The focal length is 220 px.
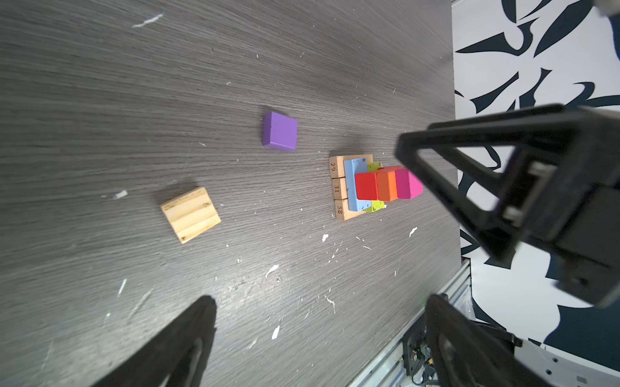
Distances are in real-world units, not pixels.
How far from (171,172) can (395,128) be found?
0.34 meters

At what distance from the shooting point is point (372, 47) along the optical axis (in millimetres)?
339

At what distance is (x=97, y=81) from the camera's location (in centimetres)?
13.7

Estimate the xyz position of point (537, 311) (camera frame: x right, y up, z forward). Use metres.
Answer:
(0.569, -0.308, 0.560)

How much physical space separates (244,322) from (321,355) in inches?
4.70

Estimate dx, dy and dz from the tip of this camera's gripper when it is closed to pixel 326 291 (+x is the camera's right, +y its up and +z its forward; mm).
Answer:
(12, -73, 174)

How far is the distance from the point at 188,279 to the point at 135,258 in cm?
3.8

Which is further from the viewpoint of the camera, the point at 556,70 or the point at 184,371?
the point at 556,70

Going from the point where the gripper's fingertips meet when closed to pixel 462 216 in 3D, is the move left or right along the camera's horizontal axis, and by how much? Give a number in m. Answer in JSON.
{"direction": "right", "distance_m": 0.080}

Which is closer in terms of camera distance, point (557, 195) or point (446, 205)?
point (557, 195)

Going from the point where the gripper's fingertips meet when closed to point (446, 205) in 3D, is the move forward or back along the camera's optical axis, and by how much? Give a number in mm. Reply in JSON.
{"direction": "forward", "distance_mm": 31}

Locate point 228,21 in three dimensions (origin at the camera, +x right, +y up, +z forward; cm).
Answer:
(-8.0, 13.5, 19.2)

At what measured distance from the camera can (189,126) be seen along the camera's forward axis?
0.17m

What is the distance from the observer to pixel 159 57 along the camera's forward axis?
0.16 metres

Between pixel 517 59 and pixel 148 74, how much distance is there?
774 millimetres

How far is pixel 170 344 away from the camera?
0.07m

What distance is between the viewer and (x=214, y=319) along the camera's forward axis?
0.10 metres

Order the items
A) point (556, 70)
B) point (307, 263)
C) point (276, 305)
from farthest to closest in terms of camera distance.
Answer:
point (556, 70), point (307, 263), point (276, 305)

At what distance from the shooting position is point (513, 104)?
21.98 inches

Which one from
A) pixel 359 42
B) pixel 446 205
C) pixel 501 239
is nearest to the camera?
pixel 501 239

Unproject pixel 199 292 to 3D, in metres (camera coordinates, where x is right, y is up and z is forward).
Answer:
(-0.095, -0.082, 0.175)

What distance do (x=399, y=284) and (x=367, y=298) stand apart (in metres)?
0.09

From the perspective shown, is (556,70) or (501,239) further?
(556,70)

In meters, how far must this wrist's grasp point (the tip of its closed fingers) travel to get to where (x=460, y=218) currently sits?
0.09

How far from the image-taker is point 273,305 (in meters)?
0.22

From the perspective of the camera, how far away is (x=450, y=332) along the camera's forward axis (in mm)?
77

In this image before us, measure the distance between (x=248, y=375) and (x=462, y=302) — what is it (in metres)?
0.62
